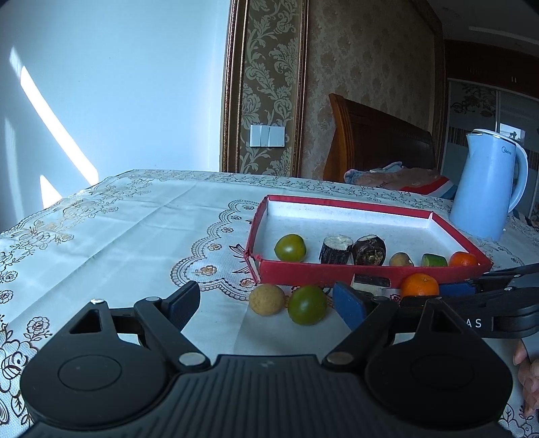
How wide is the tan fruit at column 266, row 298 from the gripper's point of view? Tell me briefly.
The tan fruit at column 266, row 298: about 3.0 cm.

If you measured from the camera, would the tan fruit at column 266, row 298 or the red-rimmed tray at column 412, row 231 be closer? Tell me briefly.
It's the tan fruit.

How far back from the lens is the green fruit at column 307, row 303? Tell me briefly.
Close to 19.1 cm.

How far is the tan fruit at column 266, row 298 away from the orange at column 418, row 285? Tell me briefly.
About 14.6 cm.

